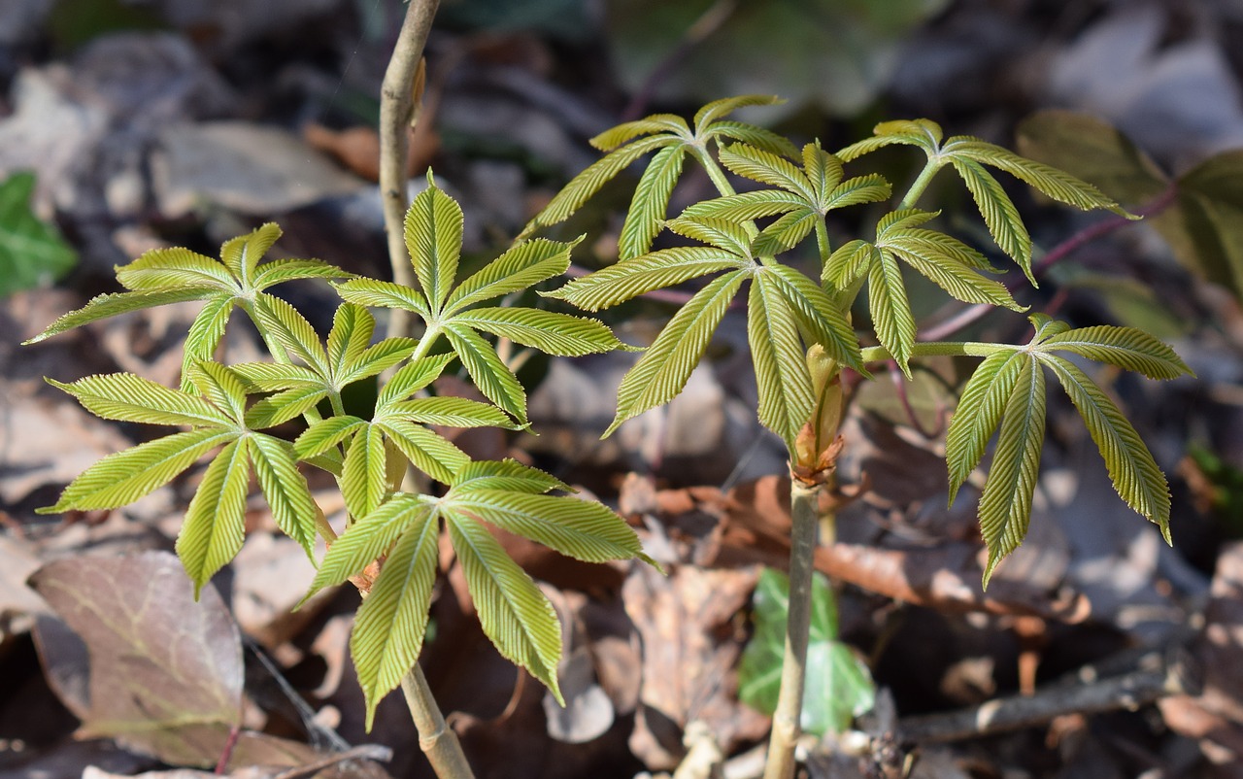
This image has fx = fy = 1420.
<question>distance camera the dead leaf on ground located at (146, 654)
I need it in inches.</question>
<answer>19 in</answer>
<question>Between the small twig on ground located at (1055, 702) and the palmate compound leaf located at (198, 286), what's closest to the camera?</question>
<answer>The palmate compound leaf</answer>
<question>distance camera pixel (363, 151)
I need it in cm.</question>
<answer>74 cm</answer>
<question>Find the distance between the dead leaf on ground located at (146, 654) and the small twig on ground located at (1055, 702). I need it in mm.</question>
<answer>331 mm</answer>
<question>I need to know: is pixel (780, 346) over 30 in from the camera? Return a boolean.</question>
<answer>False</answer>
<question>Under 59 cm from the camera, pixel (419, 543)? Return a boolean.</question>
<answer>True</answer>
